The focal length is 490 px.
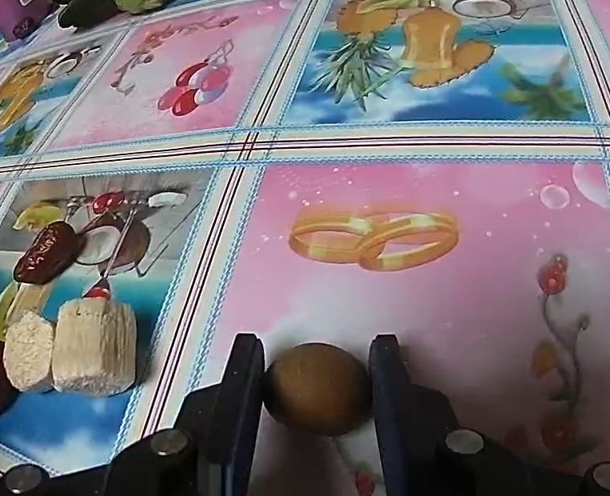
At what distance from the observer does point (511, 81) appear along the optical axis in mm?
181

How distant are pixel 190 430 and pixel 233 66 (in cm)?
20.4

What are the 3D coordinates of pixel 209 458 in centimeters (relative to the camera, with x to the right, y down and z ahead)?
(-1.6, 3.4, 7.4)

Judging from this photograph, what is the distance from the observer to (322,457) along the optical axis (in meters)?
0.12

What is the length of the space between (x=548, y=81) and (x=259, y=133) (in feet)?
0.40

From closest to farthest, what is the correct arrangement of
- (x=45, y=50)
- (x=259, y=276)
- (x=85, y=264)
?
(x=259, y=276)
(x=85, y=264)
(x=45, y=50)

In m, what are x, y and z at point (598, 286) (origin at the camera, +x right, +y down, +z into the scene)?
(0.084, 0.012, 0.124)

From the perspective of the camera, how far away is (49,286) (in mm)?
184

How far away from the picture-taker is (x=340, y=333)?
0.456 ft

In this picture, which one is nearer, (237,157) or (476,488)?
(476,488)

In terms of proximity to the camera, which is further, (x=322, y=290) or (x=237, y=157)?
(x=237, y=157)

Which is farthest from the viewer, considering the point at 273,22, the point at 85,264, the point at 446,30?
the point at 273,22

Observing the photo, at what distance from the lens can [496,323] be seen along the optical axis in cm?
12.8

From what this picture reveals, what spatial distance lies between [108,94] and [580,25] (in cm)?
26.2

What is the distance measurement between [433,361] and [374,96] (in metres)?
0.12

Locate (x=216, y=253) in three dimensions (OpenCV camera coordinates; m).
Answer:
(-0.031, 0.002, 0.169)

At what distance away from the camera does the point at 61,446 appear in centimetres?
13.9

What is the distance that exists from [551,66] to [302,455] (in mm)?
179

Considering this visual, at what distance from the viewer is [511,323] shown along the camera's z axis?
0.414ft

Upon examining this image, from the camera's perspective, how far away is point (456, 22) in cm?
21.6

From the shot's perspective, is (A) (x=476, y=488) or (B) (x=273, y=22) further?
(B) (x=273, y=22)

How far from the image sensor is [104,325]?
0.14 metres

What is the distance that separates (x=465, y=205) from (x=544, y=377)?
0.06 metres
